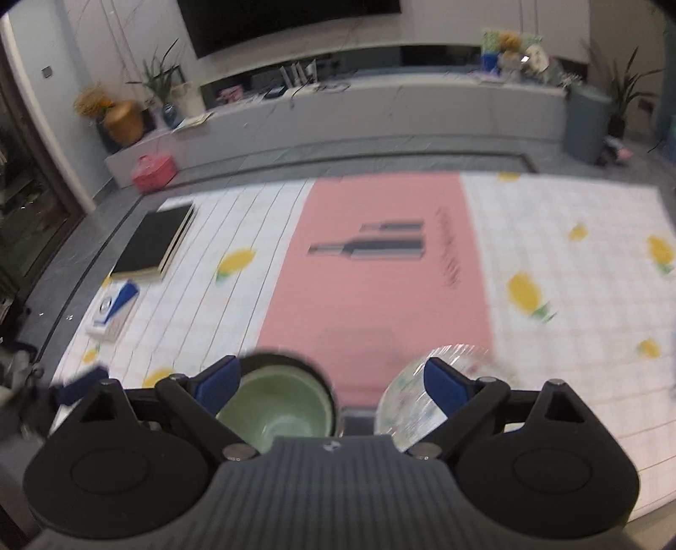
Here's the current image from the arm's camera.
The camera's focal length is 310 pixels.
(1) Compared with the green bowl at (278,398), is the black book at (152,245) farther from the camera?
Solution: yes
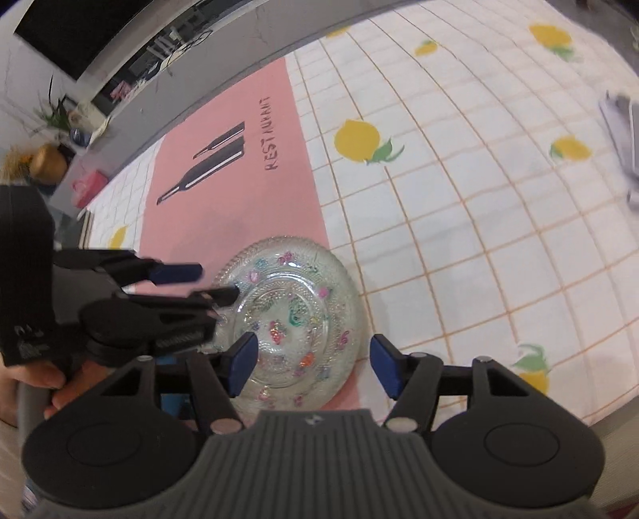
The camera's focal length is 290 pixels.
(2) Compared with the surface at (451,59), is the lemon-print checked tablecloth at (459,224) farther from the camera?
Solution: no
